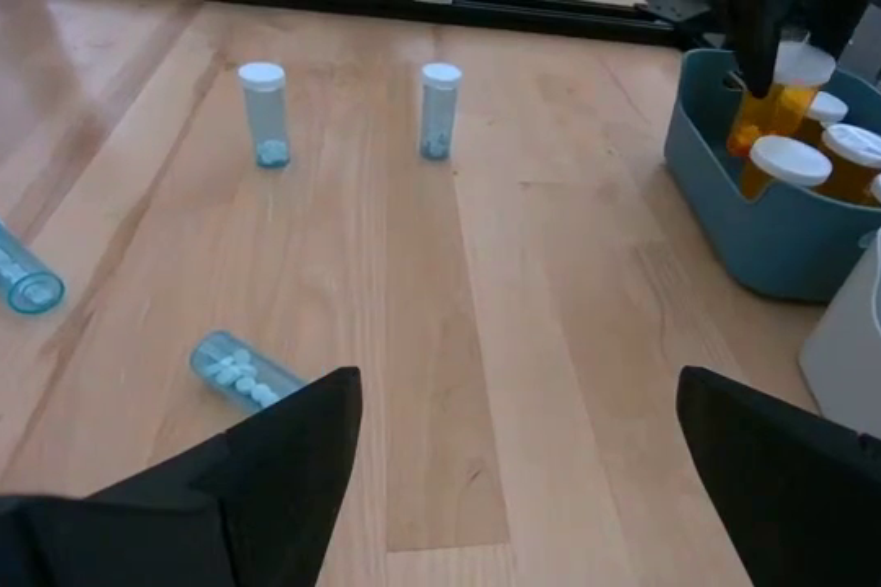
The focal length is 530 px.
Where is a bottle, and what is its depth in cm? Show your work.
Position in the image: (263, 80)
Endpoints: (261, 62), (268, 167)
Size in pixels = sqrt((268 - 261)^2 + (167 - 62)^2) = 105 px
Physical size: about 6.5 cm
Depth = focal length * physical size / size in pixels = 530 * 6.5 / 105 = 32.8 cm
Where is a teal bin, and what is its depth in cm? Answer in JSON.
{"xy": [788, 238], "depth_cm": 28.5}
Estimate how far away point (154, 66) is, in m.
0.434
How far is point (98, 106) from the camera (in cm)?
38.1
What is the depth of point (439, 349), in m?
0.265
